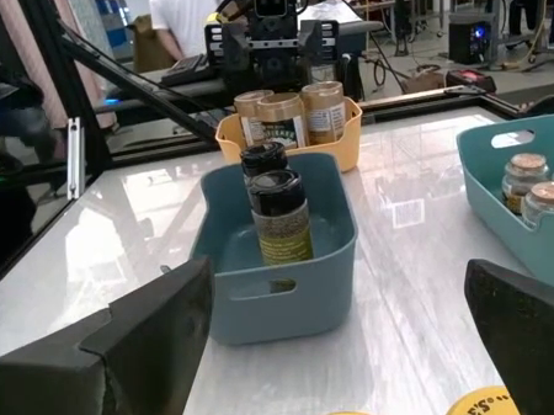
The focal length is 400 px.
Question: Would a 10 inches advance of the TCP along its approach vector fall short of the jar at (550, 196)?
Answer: no

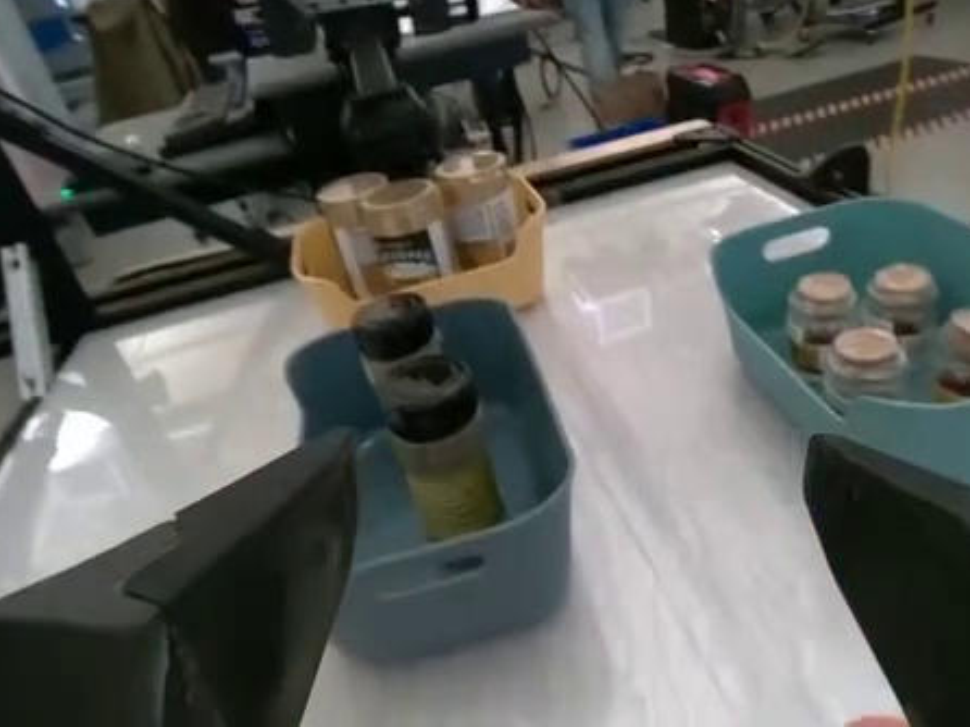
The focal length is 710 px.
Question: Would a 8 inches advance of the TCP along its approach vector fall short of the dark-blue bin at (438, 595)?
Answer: no

